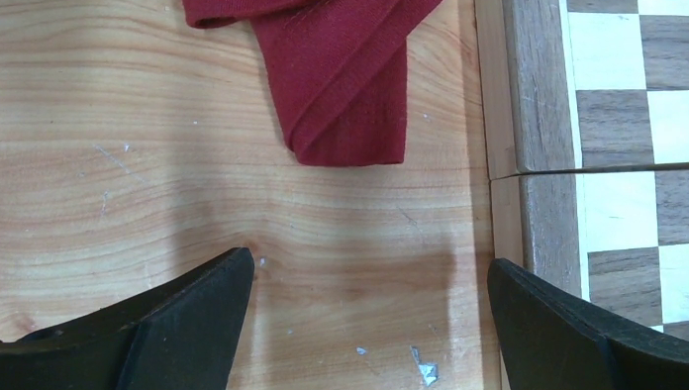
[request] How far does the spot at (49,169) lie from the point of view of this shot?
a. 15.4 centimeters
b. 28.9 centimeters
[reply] a
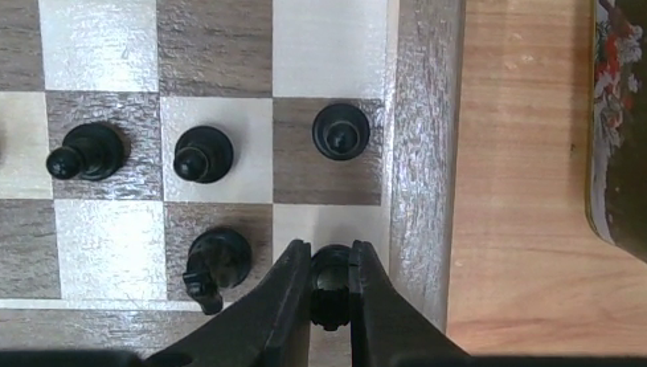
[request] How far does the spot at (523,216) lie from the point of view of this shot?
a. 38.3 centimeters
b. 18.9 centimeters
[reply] b
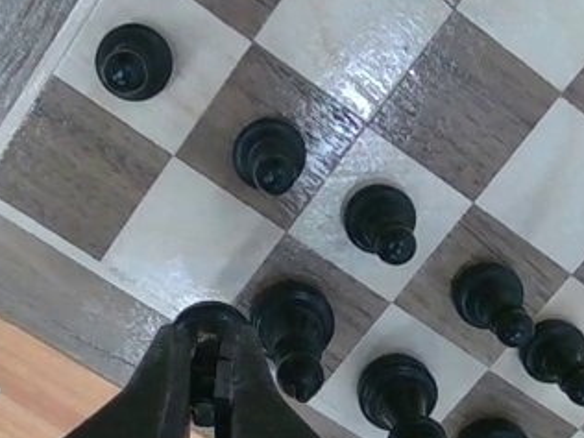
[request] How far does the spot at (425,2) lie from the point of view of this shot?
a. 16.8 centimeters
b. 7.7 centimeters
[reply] a
